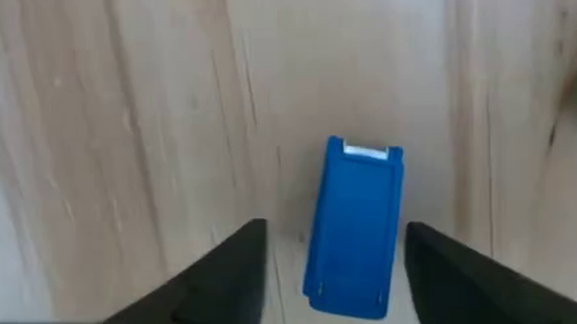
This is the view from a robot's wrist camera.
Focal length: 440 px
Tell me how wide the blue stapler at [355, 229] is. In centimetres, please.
That'd be about 1.8cm.
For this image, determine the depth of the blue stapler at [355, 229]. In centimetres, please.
Estimated at 9.6cm.
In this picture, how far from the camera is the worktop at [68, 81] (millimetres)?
105mm.
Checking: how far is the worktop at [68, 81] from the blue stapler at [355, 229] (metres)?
About 0.077m.
